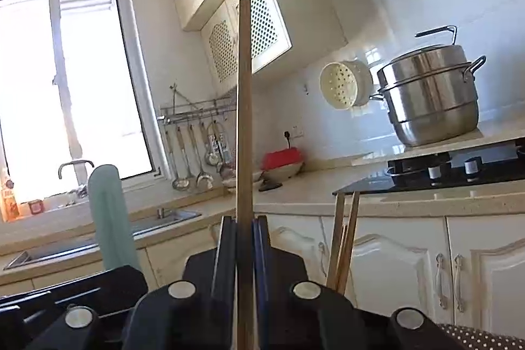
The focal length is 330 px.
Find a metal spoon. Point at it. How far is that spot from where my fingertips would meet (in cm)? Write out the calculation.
Where the fingertips would meet: pixel (246, 233), depth ≈ 12.9 cm
Metal spoon: pixel (202, 177), depth ≈ 174.3 cm
Ahead = object depth - fingertip depth = 174.3 - 12.9 = 161.4 cm
Right of the fingertips ≈ -22.4 cm
Down from the fingertips ≈ 15.5 cm
Distance = sqrt(ahead^2 + right^2 + down^2) = sqrt(161.4^2 + (-22.4)^2 + 15.5^2) = 163.7 cm
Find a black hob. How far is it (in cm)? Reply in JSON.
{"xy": [491, 163], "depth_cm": 62.2}
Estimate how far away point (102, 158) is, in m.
1.65
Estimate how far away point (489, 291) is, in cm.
46.3
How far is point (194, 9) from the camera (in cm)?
166.6
